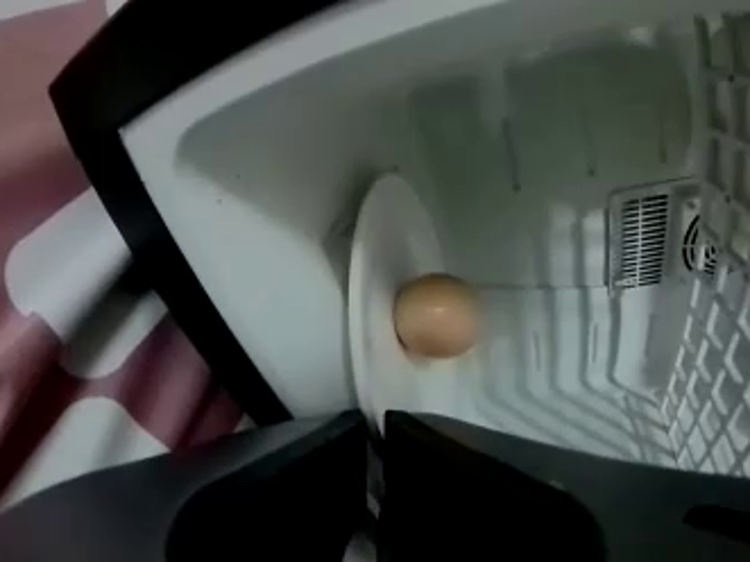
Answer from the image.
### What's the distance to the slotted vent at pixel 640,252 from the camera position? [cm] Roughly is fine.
I'd estimate 25 centimeters.

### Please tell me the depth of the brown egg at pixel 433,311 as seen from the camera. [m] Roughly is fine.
Looks like 0.14 meters.

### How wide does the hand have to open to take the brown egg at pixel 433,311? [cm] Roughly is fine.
About 3 centimeters, judging by the image.

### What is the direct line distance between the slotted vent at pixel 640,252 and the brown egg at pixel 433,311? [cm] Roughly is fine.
Roughly 24 centimeters in a straight line.

